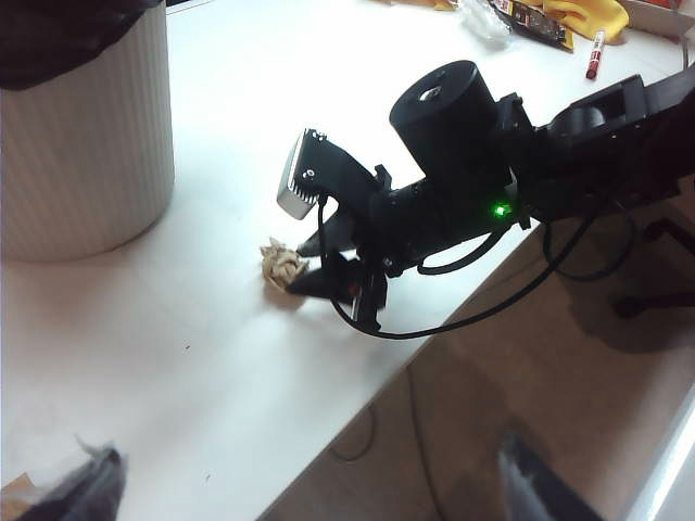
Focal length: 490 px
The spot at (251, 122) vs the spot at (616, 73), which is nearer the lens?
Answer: the spot at (251, 122)
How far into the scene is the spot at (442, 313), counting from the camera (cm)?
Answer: It's roughly 46.5 centimeters from the lens.
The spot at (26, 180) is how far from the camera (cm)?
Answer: Roughly 33.7 centimeters from the viewpoint.
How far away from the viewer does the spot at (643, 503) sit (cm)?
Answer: Around 39.2 centimeters.
